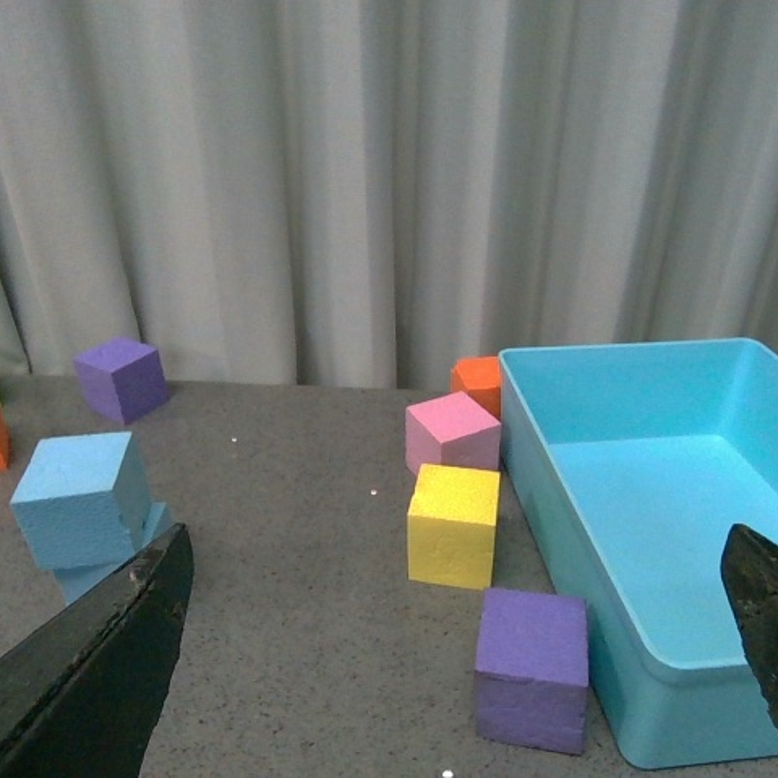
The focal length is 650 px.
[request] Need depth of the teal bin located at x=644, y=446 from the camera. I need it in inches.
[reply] 24 inches or so.
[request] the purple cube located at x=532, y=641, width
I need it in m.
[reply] Close to 0.06 metres.
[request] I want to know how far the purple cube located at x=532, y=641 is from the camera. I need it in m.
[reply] Maybe 0.35 metres.
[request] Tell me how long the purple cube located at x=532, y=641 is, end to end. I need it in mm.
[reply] Looks like 83 millimetres.
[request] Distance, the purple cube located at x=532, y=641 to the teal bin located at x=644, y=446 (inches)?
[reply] Around 13 inches.
